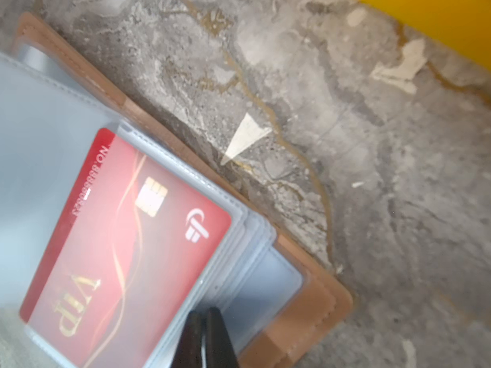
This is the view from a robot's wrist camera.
Q: Can you tell whether the reddish credit card is broader than 11 centimeters?
A: no
